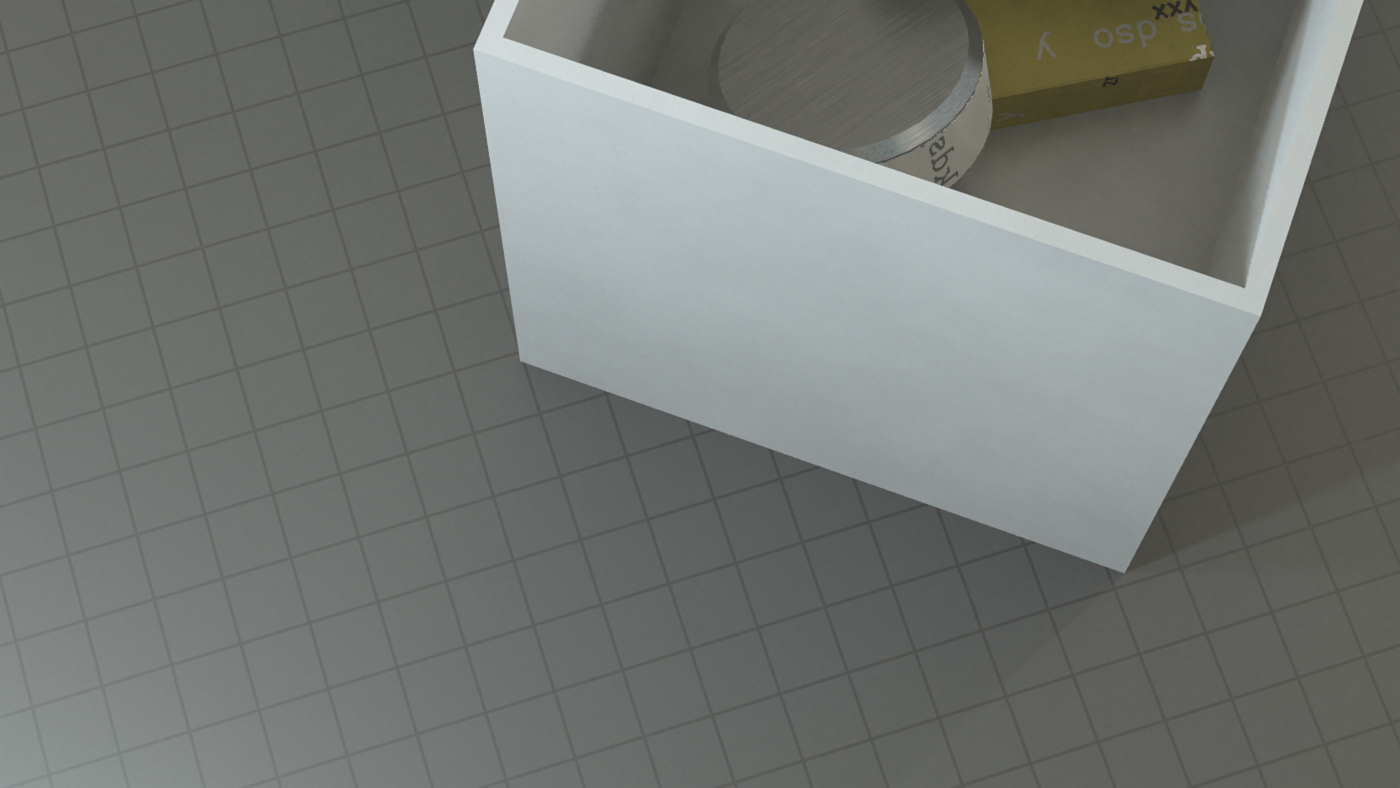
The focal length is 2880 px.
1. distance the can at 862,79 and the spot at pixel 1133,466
approx. 5.9 inches
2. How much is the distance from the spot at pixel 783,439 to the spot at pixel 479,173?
approx. 5.4 inches
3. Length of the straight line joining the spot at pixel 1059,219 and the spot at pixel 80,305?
approx. 12.3 inches
